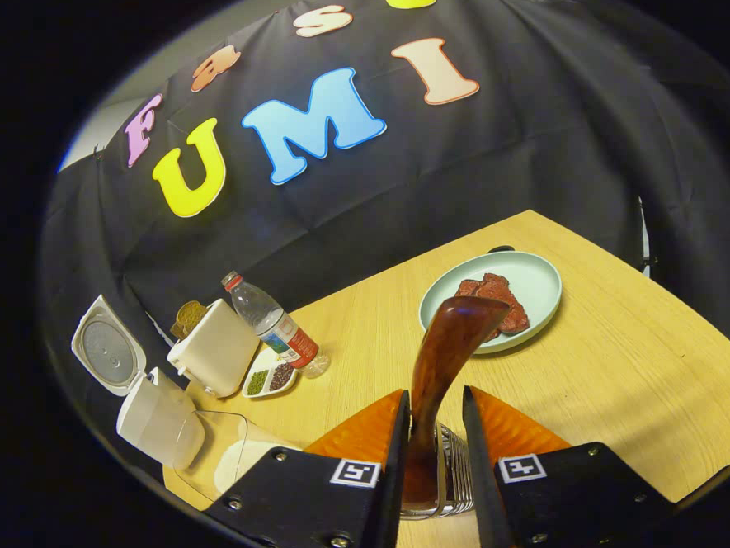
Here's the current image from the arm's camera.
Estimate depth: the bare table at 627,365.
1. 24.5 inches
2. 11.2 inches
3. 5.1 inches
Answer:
3
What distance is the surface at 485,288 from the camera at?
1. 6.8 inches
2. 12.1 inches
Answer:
2
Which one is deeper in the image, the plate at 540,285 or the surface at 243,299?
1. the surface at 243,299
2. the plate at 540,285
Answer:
1
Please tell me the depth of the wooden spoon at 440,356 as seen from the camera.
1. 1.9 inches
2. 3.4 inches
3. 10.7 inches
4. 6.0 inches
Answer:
2
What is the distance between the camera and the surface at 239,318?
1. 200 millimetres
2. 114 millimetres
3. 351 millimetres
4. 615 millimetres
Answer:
4
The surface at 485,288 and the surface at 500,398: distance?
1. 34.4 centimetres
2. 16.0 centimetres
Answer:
2
